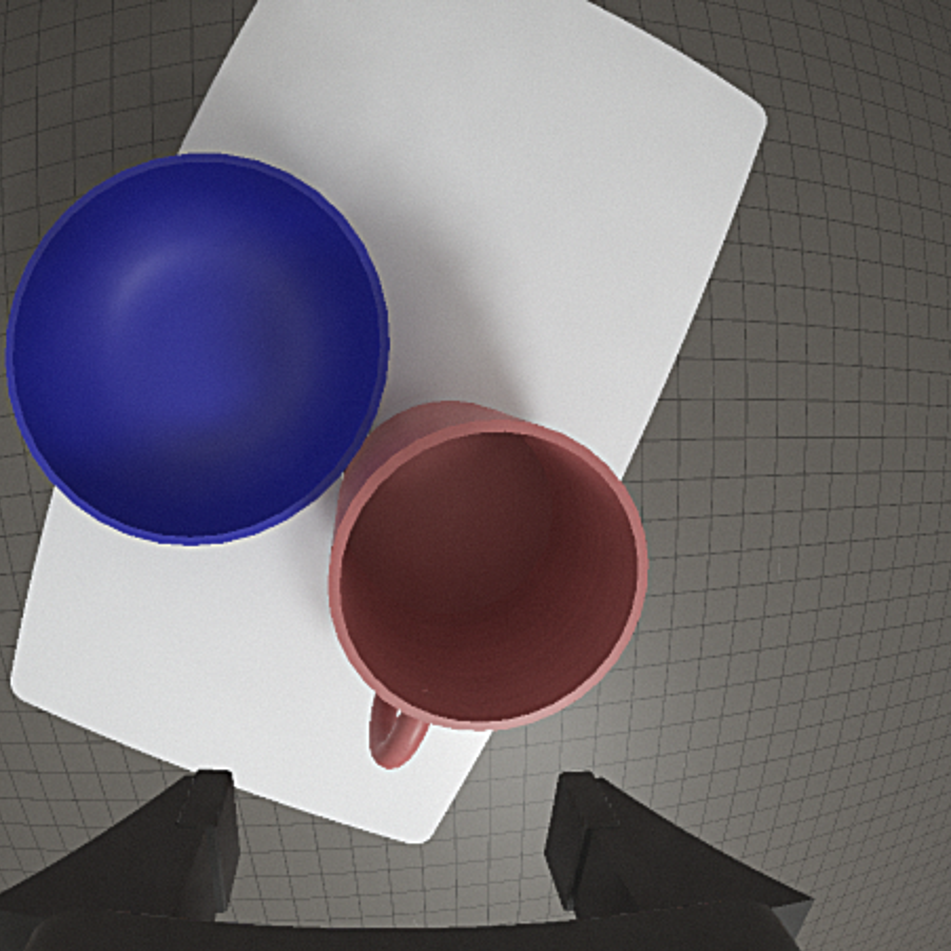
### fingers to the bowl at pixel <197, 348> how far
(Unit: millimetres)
The bowl at pixel <197, 348> is 184 millimetres away.

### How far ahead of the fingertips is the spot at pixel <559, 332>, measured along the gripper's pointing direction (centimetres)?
That'd be 15.1 centimetres.

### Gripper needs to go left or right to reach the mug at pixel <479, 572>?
The mug at pixel <479, 572>? right.

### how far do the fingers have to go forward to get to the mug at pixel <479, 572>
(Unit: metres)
0.148 metres from the fingertips.

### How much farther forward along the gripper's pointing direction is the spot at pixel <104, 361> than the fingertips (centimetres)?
It's 14.1 centimetres.

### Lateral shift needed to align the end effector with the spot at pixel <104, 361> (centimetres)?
Around 10.1 centimetres to the left.

